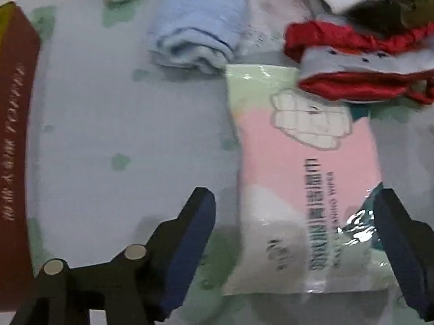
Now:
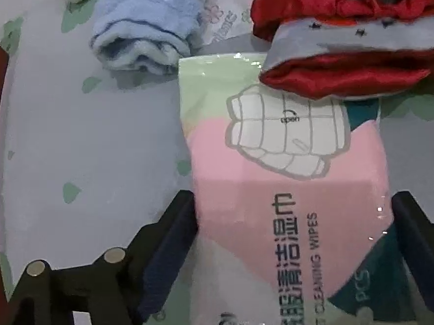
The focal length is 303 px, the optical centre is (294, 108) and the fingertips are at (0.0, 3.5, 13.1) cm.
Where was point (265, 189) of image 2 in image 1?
[299, 155]
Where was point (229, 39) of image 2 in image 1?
[262, 53]
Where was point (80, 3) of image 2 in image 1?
[121, 3]
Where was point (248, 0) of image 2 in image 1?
[279, 25]
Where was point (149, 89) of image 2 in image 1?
[196, 84]
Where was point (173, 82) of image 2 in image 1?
[218, 80]
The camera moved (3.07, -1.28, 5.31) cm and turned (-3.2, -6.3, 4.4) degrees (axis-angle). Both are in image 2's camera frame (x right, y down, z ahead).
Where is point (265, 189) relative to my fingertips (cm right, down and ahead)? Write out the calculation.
Match in image 1: (299, 155)
Lens distortion: small
Corrected for the turn = (299, 155) rotated by (3.2, 6.3, -4.4) degrees = (335, 136)
Parallax in x = 335 - 265 = 70 px
Pixels from centre = 335 - 294 = 41 px
Depth = (focal length * move right - pixels from centre * move ahead) / parallax = (303 * 3.07 - 41 * 5.31) / 70 = (930.21 - 217.71) / 70 = 712.5 / 70 = 10.2 cm
Right of the camera = (x - centre x) * depth / focal length = (265 - 294) * 10.2 / 303 = -1.0 cm
Down from the camera = (y - centre y) * depth / focal length = (189 - 108) * 10.2 / 303 = 2.7 cm
Offset = (right, down, depth) - fingertips = (-1.0, 2.7, 10.2) - (0.0, 3.5, 13.1) = (-1.0, -0.8, -2.9) cm
Would the fingertips close on that exact spot? maybe
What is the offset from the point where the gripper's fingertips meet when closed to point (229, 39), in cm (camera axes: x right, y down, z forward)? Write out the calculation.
Match in image 1: (262, 53)
Lens distortion: small
Corrected for the turn = (262, 53) rotated by (3.2, 6.3, -4.4) degrees = (290, 37)
Parallax in x = 290 - 229 = 61 px
Pixels from centre = 290 - 294 = -4 px
Depth = (focal length * move right - pixels from centre * move ahead) / parallax = (303 * 3.07 - (-4) * 5.31) / 61 = (930.21 - (-21.24)) / 61 = 951.45 / 61 = 15.6 cm
Right of the camera = (x - centre x) * depth / focal length = (229 - 294) * 15.6 / 303 = -3.3 cm
Down from the camera = (y - centre y) * depth / focal length = (39 - 108) * 15.6 / 303 = -3.6 cm
Offset = (right, down, depth) - fingertips = (-3.3, -3.6, 15.6) - (0.0, 3.5, 13.1) = (-3.3, -7.1, 2.5) cm
Would the fingertips close on that exact spot? no
